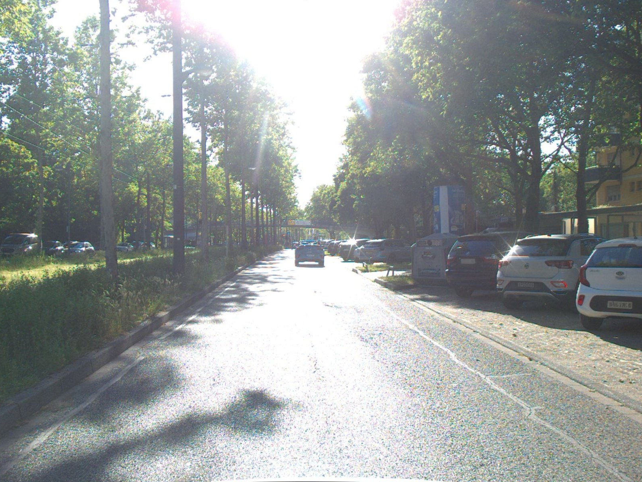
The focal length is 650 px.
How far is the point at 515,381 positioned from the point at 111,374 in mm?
4605

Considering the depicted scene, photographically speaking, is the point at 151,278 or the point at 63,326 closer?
the point at 63,326

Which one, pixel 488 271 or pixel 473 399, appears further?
pixel 488 271

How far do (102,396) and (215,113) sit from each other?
117ft

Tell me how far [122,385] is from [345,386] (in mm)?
2368

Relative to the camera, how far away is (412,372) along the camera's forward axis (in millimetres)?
7738

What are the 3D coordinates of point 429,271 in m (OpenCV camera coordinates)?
(3.43, 0.91, 20.68)

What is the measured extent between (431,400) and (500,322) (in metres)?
6.24

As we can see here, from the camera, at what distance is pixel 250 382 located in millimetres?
7107

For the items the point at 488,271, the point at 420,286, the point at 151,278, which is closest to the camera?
the point at 151,278

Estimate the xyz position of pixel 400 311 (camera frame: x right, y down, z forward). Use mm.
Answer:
(1787, 1507, 14666)

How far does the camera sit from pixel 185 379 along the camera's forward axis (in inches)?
283

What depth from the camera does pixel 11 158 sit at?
55.7m

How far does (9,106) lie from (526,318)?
32056 mm

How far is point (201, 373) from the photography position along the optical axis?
7503 millimetres

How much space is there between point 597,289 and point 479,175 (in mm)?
48884

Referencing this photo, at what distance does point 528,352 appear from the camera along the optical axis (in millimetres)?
9155

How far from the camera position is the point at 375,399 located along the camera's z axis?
6.24 metres

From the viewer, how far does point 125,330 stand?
9407 mm

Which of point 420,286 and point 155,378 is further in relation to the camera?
point 420,286

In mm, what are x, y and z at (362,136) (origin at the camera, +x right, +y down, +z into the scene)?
(2705, -6480, 42246)

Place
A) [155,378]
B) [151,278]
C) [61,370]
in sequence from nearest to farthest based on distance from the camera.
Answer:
[61,370] < [155,378] < [151,278]

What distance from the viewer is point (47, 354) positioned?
6820 millimetres
